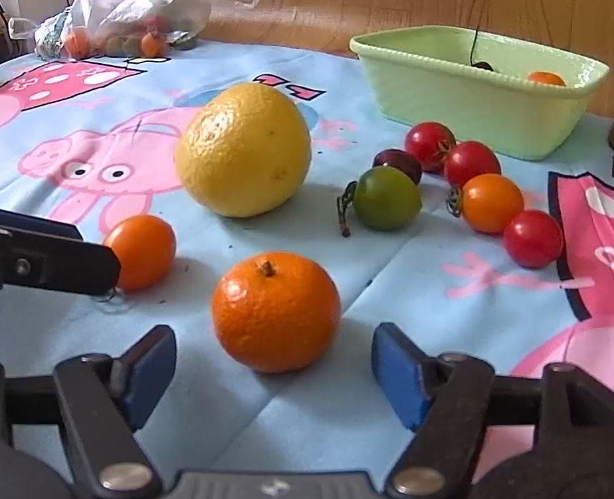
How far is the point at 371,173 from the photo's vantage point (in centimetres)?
22.9

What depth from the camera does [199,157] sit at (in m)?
0.211

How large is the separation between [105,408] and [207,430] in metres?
0.079

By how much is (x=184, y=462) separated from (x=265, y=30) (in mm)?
571

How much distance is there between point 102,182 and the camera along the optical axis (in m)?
0.283

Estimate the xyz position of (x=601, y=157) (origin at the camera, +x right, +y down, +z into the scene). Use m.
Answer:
(0.210, -0.061, 0.303)

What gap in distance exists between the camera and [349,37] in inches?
21.43

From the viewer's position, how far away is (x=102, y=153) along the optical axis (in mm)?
321

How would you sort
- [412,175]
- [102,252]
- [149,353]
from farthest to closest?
[412,175]
[102,252]
[149,353]

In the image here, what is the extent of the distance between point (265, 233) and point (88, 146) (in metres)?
0.176

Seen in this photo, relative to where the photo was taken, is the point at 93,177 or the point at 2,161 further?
the point at 2,161

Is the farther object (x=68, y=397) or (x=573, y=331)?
(x=573, y=331)

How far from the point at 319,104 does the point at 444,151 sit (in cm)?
14.7

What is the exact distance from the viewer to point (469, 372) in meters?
0.093

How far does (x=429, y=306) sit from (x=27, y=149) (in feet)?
1.031

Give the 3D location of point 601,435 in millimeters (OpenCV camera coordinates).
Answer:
(43, 28, 60)

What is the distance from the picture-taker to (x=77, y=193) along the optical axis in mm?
273

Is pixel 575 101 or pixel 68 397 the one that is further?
pixel 575 101

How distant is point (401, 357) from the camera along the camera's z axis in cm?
11.2

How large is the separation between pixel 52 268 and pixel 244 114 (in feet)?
0.348

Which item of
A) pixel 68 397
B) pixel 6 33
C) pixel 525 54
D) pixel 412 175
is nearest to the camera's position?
pixel 68 397

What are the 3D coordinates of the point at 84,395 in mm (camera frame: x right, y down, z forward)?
(-39, 26, 79)

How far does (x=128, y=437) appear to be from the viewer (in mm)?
69
